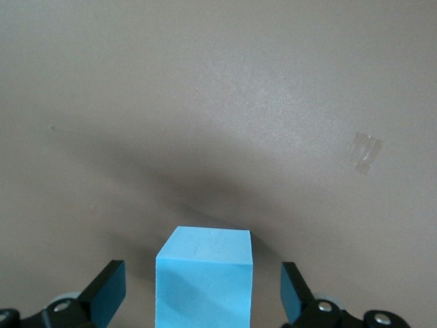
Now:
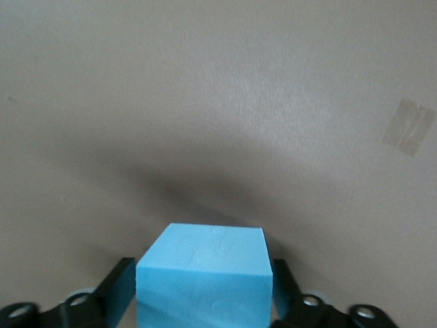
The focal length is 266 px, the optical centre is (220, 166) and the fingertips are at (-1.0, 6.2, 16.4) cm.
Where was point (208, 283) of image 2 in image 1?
[207, 270]
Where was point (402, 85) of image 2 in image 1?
[357, 120]
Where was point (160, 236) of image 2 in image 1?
[171, 236]
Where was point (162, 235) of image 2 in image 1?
[172, 235]
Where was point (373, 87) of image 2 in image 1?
[335, 121]
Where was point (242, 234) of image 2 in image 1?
[233, 235]
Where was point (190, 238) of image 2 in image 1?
[193, 238]
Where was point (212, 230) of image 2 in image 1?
[210, 232]
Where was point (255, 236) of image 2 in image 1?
[243, 236]
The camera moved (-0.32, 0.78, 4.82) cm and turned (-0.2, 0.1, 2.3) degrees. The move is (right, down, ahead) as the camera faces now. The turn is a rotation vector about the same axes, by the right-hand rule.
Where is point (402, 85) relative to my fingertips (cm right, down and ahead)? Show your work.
In image 1: (357, 120)
Lens distortion: small
Corrected for the turn = (357, 120) rotated by (0.2, -0.1, -2.3) degrees = (355, 114)
Parallax in x = 355 - 402 = -47 px
Pixels from centre = 355 - 220 = 135 px
Depth = (focal length * move right - pixels from centre * move ahead) / parallax = (266 * (-0.32) - 135 * 4.82) / (-47) = (-85.12 - 650.7) / (-47) = -735.82 / (-47) = 15.7 cm
Right of the camera ≈ 10.9 cm
Down from the camera ≈ -4.9 cm
Offset = (right, down, depth) - fingertips = (10.9, -4.9, 15.7) - (-1.0, 6.2, 16.4) = (11.9, -11.1, -0.7) cm
Between the fingers? no
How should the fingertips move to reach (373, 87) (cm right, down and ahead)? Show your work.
In image 1: (335, 121)
Lens distortion: small
Corrected for the turn = (335, 121) rotated by (0.2, -0.1, -2.3) degrees = (333, 116)
Parallax in x = 333 - 373 = -40 px
Pixels from centre = 333 - 220 = 113 px
Depth = (focal length * move right - pixels from centre * move ahead) / parallax = (266 * (-0.32) - 113 * 4.82) / (-40) = (-85.12 - 544.66) / (-40) = -629.78 / (-40) = 15.7 cm
Right of the camera ≈ 9.1 cm
Down from the camera ≈ -4.8 cm
Offset = (right, down, depth) - fingertips = (9.1, -4.8, 15.7) - (-1.0, 6.2, 16.4) = (10.1, -11.0, -0.7) cm
Between the fingers? no
